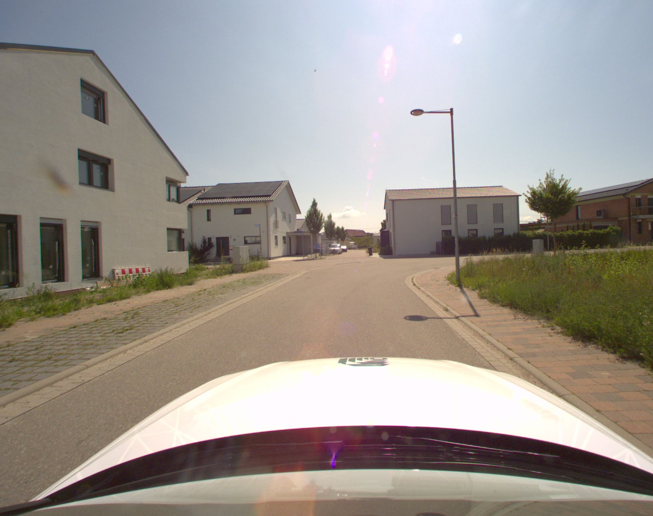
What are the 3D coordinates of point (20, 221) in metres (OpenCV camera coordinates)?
(-9.74, -1.20, 10.82)

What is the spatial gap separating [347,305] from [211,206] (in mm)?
28590

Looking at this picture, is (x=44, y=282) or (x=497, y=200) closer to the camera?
(x=44, y=282)

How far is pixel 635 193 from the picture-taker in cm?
3105

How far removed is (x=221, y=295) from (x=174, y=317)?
2856mm

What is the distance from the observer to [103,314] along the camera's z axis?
7.25 m

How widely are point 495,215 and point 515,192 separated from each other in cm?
375

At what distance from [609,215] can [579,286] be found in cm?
4137

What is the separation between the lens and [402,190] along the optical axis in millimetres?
35958

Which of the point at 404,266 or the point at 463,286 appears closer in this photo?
the point at 463,286

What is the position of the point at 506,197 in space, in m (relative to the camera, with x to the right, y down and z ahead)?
(19.60, -6.46, 30.43)

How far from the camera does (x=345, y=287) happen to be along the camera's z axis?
35.8 feet

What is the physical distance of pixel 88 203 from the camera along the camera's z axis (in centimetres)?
1302

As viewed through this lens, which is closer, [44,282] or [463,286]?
[463,286]

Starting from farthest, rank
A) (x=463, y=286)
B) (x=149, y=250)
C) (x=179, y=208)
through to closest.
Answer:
(x=179, y=208), (x=149, y=250), (x=463, y=286)

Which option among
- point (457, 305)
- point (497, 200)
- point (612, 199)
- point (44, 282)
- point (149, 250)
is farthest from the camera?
point (612, 199)

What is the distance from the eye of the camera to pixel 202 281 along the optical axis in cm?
1339

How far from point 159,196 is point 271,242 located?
607 inches

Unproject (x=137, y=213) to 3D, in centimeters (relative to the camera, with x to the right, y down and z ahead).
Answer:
(-898, -217, 1551)

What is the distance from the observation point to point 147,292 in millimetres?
10398

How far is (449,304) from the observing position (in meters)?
7.25

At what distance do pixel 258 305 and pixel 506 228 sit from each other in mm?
31459

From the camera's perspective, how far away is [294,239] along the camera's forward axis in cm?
4134
